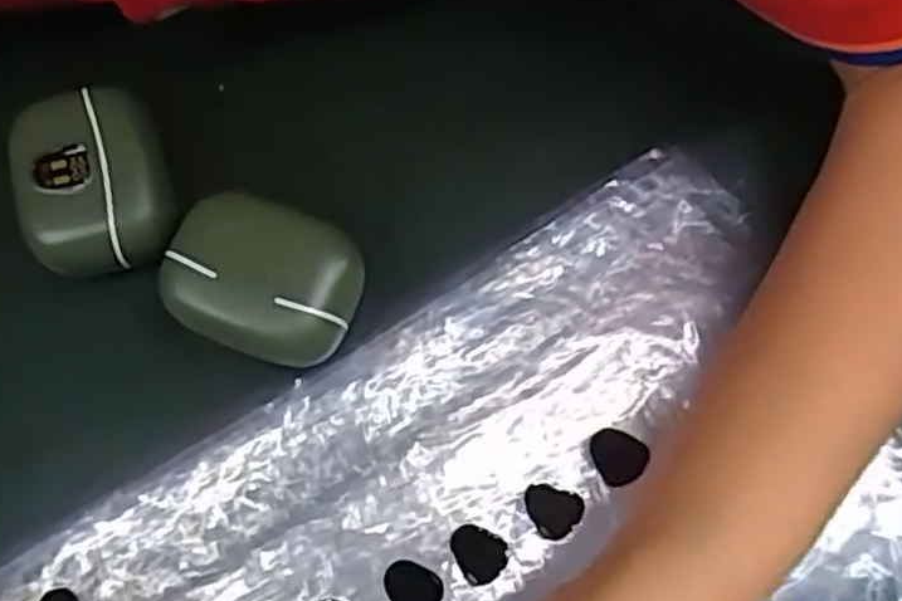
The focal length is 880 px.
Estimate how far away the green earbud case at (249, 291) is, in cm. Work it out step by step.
Edge pixels: (169, 244), (355, 314)
Physical size ≈ 6.2 cm
Apparent size = √((355 - 169)² + (314 - 244)²) = 199 px
Depth = focal length × physical size / apparent size = 880 × 6.2 / 199 = 27.4 cm
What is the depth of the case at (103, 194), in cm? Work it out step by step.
Edge pixels: (86, 87), (86, 277)
Physical size ≈ 6.1 cm
Apparent size = 277 - 87 = 190 px
Depth = focal length × physical size / apparent size = 880 × 6.1 / 190 = 28.3 cm
